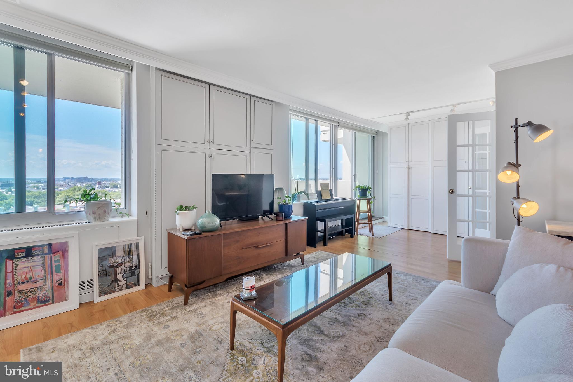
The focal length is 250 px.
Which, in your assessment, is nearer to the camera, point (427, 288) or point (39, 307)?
point (39, 307)

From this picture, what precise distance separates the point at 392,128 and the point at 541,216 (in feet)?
12.8

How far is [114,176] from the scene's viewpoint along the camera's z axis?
2.76m

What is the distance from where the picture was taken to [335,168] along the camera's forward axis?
5613 mm

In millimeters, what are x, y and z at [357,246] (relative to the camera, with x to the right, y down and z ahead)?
(1246, 977, 4410)

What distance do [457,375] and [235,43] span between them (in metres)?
2.90

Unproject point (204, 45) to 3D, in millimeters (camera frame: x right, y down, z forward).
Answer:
(-823, -1468, 2523)

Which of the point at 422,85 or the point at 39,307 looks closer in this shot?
the point at 39,307

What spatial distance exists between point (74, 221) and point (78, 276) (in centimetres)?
55

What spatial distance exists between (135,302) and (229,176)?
5.30ft

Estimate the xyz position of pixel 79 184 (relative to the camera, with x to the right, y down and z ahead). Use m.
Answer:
(-2.11, -0.07, 2.55)

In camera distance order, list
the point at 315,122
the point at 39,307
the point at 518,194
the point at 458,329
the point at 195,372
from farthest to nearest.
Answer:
the point at 315,122 > the point at 518,194 > the point at 39,307 > the point at 195,372 > the point at 458,329

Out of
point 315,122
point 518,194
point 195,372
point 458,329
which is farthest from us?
point 315,122

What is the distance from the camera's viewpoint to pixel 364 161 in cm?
673

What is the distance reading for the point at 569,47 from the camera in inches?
101

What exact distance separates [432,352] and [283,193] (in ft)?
9.25

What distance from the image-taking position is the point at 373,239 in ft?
16.3

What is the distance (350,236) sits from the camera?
5203mm

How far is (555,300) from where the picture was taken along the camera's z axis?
1.11 meters

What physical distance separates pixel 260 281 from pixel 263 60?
254 cm

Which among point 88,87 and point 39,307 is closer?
point 39,307

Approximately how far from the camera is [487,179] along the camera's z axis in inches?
141

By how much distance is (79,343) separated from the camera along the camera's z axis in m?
1.80
